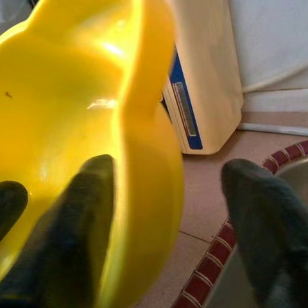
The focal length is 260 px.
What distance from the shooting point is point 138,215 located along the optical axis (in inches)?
2.44

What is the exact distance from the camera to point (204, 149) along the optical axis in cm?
32.0

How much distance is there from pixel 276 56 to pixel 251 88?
5.8cm

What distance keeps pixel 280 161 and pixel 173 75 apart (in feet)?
0.538

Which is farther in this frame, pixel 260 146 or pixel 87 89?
pixel 260 146

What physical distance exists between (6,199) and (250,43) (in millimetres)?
381

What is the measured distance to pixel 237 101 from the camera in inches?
13.97

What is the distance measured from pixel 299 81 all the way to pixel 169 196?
37.1 centimetres

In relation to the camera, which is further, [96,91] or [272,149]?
[272,149]

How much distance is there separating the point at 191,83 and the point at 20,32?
214 mm

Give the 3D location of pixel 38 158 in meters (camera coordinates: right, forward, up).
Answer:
(-0.062, 0.137, -0.002)

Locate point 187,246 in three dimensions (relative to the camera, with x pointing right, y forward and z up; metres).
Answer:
(0.031, 0.245, -0.087)

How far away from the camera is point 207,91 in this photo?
11.49 inches

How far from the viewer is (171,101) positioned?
11.97 inches

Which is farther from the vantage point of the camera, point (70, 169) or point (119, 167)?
point (70, 169)

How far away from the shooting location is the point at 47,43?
9.2cm

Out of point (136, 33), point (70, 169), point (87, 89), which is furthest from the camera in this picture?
point (70, 169)

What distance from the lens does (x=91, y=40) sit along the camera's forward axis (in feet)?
0.289

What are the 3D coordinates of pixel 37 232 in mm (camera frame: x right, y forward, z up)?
(-28, 62, -19)

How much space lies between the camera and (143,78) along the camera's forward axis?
5.6cm

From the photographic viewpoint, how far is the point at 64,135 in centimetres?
13.4

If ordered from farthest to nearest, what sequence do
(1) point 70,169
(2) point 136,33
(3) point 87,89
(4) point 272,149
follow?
1. (4) point 272,149
2. (1) point 70,169
3. (3) point 87,89
4. (2) point 136,33
